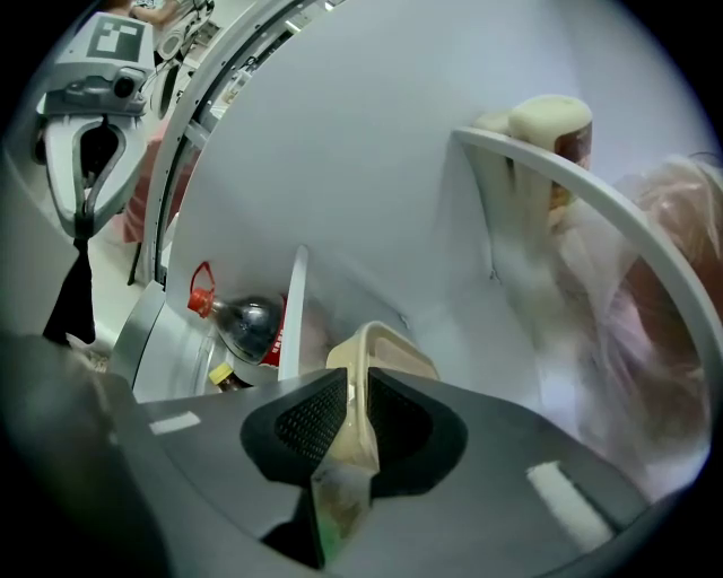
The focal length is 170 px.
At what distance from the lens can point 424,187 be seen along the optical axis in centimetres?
15.3

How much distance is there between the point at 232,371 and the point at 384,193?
0.27 m

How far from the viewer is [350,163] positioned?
0.432ft

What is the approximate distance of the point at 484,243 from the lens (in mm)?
211

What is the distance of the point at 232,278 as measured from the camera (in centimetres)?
21.3

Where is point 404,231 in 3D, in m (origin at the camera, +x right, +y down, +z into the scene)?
(0.052, -0.061, 0.192)

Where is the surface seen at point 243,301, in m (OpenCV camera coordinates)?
(-0.152, 0.024, 0.196)

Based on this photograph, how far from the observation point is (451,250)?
0.715 ft

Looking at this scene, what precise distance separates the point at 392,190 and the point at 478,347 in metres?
0.29

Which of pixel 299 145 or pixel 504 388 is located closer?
pixel 299 145

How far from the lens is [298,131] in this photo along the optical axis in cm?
10.6

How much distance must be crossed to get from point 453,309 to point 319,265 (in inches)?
10.67

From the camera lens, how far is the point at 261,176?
0.13 meters

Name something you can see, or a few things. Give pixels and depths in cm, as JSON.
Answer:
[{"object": "beige lidless container", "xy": [381, 353], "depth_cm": 13.8}]

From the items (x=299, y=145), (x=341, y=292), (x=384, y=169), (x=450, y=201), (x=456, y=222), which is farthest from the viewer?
(x=341, y=292)

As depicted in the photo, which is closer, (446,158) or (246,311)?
(446,158)

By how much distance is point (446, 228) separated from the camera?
191 mm

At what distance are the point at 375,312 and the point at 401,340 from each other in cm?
15.6
